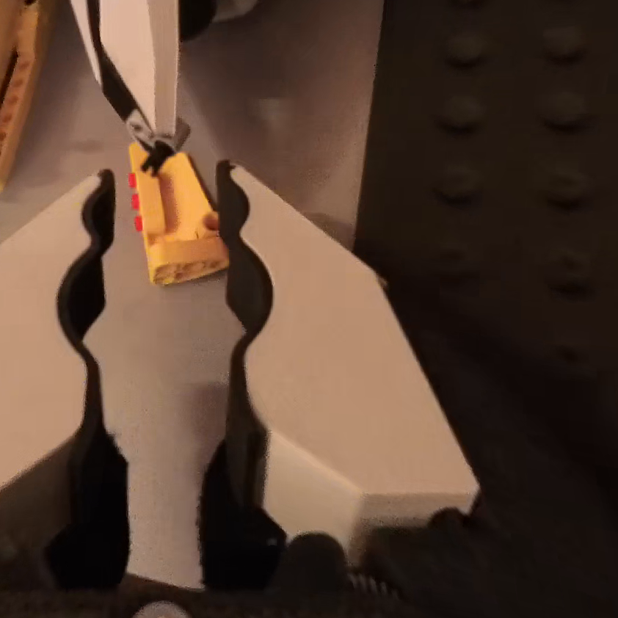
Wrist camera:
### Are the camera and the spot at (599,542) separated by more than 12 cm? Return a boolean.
False

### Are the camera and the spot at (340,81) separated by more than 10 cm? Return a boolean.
True

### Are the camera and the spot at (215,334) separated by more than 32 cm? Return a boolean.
False

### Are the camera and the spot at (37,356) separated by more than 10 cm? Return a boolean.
False

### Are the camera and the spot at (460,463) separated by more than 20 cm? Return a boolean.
False

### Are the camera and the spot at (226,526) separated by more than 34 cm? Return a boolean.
False

